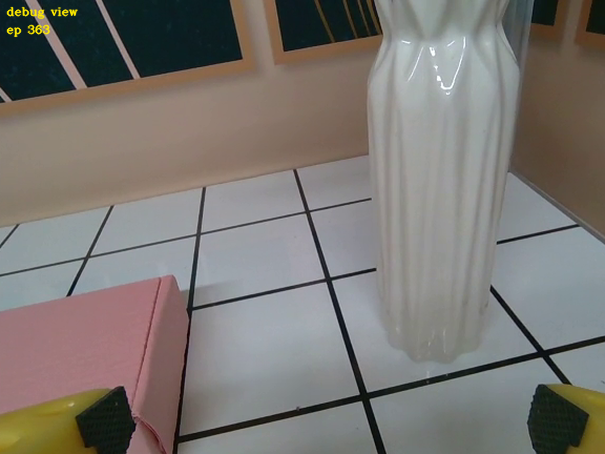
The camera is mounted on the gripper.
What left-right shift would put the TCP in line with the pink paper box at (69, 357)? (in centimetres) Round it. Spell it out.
Thirteen centimetres to the left
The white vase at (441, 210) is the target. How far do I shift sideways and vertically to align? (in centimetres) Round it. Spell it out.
Five centimetres to the right and one centimetre up
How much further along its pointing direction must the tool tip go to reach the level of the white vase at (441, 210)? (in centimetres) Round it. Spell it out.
Ten centimetres
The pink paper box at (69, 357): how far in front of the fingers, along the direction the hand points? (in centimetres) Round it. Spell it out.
Nine centimetres
